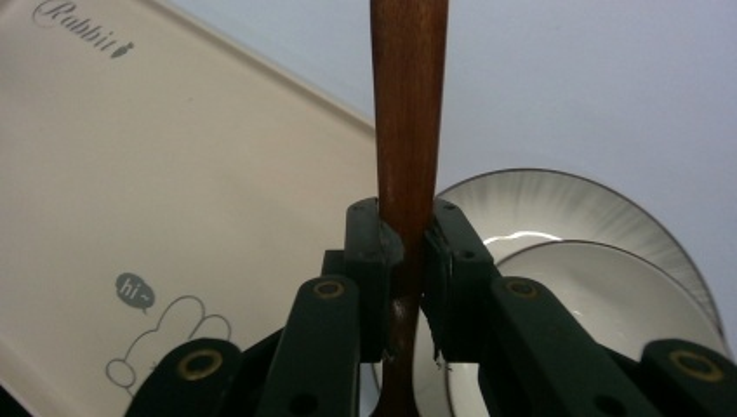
Please tell me the depth of the wooden spoon seen at (409, 113) as seen from the camera. (Unit: centimetres) Round it.
8 centimetres

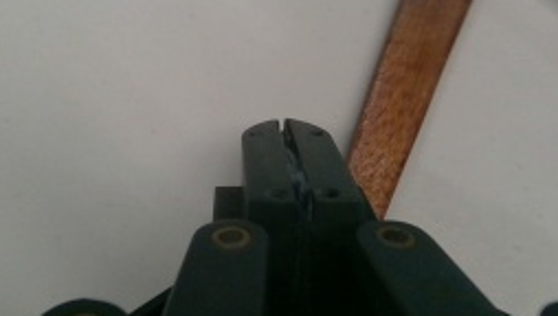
Please tell me the depth of the spot at pixel (486, 5) as seen from the camera. (Unit: centimetres) Round it.
12 centimetres

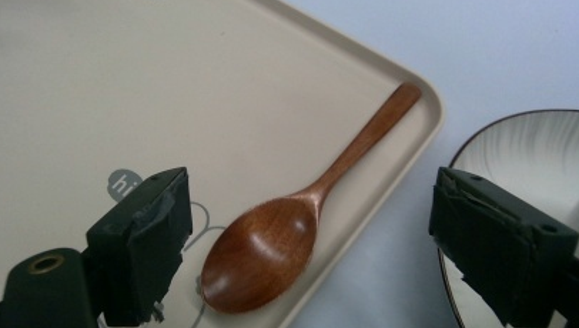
Please tell me the depth of the white bowl seen at (539, 160) as seen from the camera. (Unit: centimetres) Round it.
18 centimetres

